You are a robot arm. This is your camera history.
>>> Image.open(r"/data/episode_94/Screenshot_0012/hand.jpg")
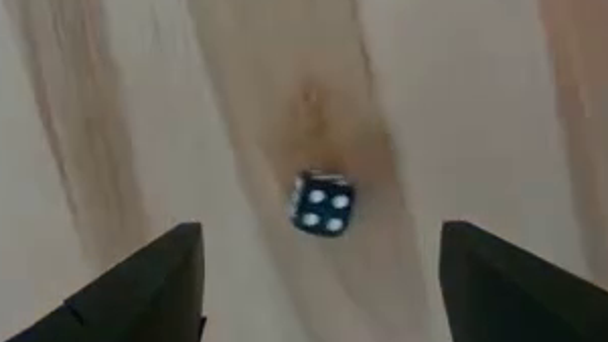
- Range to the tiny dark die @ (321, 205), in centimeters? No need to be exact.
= 16
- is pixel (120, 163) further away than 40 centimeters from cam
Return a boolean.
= false
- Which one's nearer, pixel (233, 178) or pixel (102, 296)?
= pixel (102, 296)
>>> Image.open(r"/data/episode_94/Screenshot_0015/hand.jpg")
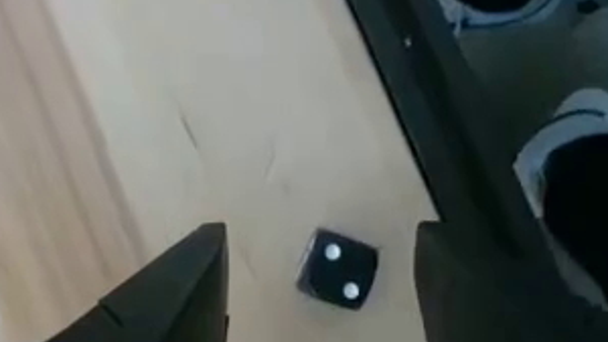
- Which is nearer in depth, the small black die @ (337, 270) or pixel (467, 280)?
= pixel (467, 280)
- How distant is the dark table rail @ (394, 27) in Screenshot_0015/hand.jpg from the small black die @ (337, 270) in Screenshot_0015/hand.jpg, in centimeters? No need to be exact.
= 6
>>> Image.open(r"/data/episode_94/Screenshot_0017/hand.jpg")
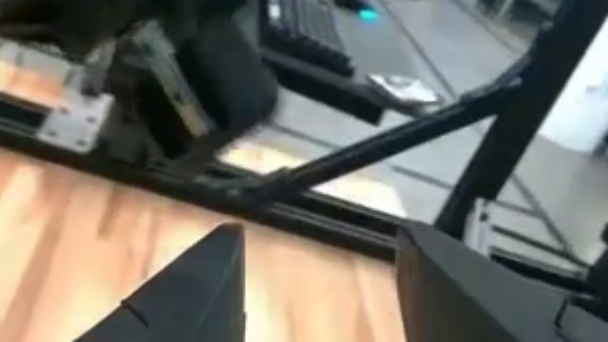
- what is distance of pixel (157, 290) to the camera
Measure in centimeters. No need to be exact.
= 8
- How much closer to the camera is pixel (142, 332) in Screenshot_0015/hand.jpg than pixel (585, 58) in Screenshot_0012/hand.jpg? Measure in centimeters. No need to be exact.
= 10
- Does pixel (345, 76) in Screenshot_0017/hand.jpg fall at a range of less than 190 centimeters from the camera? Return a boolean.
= true
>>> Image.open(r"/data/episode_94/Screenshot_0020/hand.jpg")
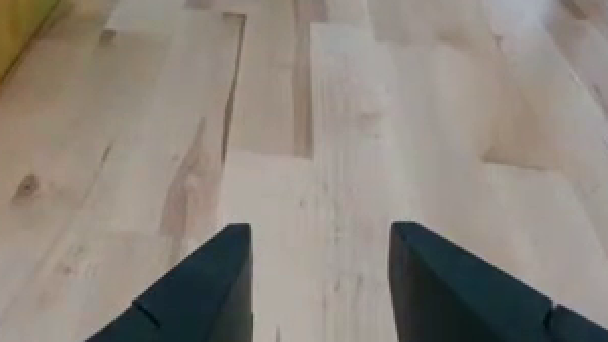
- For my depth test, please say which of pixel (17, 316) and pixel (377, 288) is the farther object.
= pixel (377, 288)
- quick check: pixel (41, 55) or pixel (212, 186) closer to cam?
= pixel (212, 186)
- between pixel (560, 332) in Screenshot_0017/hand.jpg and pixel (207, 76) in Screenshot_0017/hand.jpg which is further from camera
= pixel (207, 76) in Screenshot_0017/hand.jpg
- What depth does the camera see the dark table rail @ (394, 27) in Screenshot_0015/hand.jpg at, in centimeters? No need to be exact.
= 15
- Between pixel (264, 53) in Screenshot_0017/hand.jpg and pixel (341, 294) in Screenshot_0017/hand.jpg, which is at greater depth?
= pixel (264, 53) in Screenshot_0017/hand.jpg
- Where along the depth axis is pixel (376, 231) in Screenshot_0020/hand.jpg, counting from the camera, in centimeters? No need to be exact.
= 29
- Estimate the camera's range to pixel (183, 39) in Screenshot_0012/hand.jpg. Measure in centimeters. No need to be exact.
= 16
